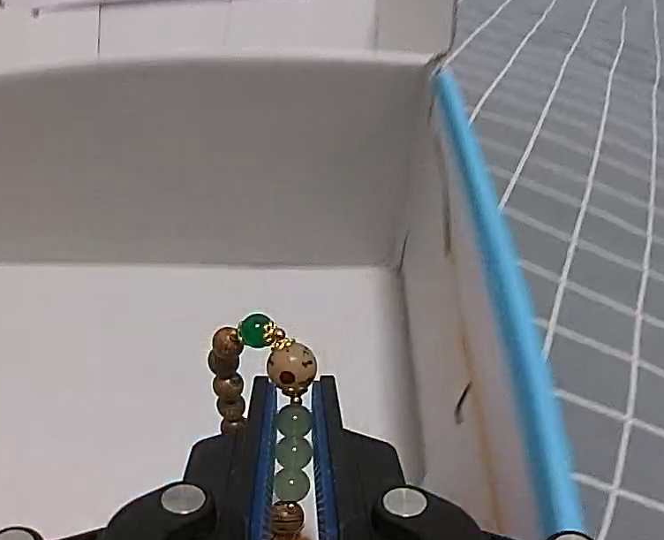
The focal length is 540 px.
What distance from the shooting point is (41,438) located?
0.691ft

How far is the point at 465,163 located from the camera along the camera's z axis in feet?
0.529

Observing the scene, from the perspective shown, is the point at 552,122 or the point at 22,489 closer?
the point at 22,489

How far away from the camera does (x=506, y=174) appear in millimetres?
349

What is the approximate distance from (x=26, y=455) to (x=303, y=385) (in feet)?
0.537

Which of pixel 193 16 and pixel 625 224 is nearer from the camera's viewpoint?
pixel 625 224

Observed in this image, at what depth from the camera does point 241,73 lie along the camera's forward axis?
194mm

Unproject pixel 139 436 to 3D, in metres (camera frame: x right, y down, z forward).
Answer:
(-0.082, 0.072, 0.217)

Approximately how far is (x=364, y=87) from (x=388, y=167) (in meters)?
0.041

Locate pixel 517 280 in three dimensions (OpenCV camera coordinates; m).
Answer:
(0.047, 0.003, 0.132)

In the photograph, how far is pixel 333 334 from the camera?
0.255 meters

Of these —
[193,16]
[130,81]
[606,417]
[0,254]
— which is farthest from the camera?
[193,16]

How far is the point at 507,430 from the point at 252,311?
0.534 feet

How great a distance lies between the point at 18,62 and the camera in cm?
38.3

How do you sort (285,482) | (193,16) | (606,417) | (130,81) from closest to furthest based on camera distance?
(285,482) < (130,81) < (606,417) < (193,16)

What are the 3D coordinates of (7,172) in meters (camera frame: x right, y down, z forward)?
(-0.153, -0.046, 0.222)

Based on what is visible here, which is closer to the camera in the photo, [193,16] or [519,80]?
[193,16]

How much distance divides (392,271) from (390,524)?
0.211m

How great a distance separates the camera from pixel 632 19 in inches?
23.87

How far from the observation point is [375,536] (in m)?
0.074

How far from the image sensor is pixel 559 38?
1.752ft

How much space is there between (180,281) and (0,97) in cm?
12.8

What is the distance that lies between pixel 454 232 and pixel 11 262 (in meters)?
0.241
